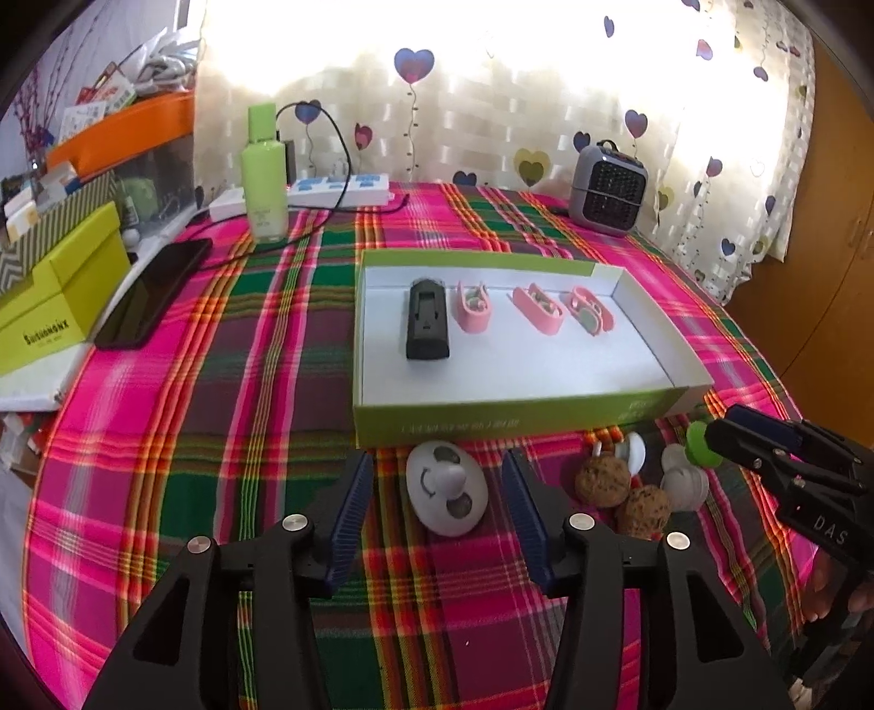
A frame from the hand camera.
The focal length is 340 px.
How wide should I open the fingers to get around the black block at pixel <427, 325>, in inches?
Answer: 1.0 inches
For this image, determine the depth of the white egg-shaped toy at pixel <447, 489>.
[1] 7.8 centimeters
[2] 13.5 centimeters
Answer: 2
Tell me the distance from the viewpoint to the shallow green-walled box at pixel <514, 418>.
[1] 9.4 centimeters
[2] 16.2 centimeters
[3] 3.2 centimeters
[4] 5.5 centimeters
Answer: 2
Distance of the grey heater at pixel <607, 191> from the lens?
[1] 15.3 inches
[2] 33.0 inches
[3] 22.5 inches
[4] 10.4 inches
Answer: 1
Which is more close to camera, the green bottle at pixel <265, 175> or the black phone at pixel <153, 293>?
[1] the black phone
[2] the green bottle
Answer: 1
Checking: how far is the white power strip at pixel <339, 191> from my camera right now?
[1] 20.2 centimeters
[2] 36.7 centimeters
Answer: 2
